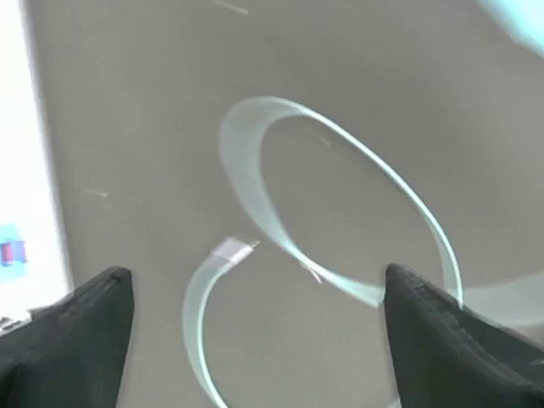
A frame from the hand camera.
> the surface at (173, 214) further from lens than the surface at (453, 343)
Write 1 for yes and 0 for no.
1
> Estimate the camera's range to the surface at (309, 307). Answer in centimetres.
36.1 centimetres
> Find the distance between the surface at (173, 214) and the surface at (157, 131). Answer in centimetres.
5.4 centimetres
